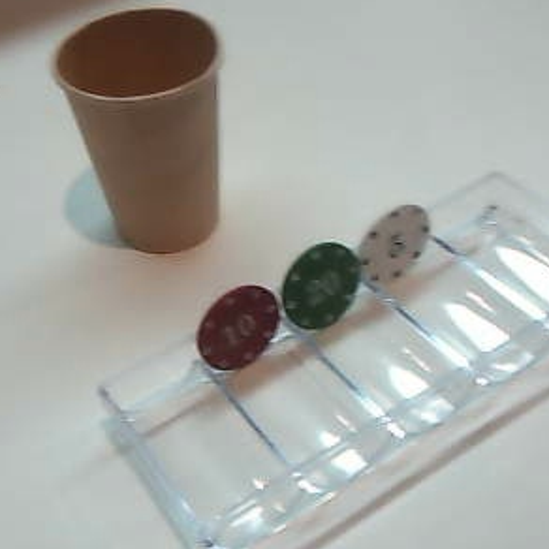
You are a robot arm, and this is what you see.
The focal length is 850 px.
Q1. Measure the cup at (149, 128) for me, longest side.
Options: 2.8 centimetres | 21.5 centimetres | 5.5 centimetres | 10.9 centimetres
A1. 10.9 centimetres

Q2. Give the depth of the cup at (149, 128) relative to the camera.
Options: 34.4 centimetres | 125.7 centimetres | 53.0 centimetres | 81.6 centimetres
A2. 34.4 centimetres

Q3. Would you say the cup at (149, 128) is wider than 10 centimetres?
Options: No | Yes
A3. No

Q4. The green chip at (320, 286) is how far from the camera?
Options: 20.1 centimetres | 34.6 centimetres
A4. 34.6 centimetres

